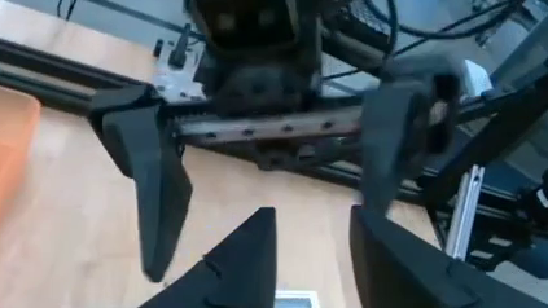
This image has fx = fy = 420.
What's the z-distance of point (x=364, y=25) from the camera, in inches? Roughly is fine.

I'd say 31 in.

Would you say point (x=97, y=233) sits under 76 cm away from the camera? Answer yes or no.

Yes

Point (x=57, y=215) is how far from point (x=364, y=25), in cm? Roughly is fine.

Best guess: 63 cm.

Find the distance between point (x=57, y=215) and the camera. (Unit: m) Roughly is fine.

That's 0.39 m.

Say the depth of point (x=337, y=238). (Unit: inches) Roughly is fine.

It's roughly 21 in from the lens.

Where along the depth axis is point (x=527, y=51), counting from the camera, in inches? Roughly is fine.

Roughly 53 in.

